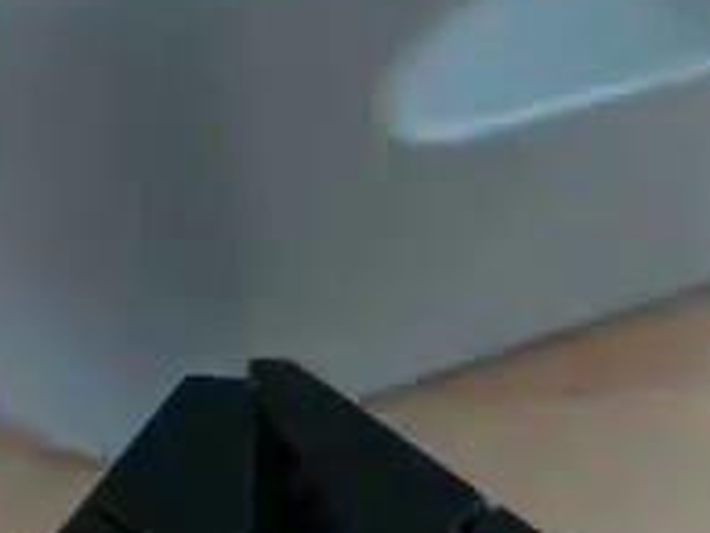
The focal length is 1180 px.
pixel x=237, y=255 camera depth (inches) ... 4.1
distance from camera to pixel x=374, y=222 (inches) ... 4.3
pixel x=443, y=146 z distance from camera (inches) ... 4.1
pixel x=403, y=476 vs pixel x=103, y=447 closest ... pixel x=403, y=476
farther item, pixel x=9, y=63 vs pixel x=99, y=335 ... pixel x=99, y=335
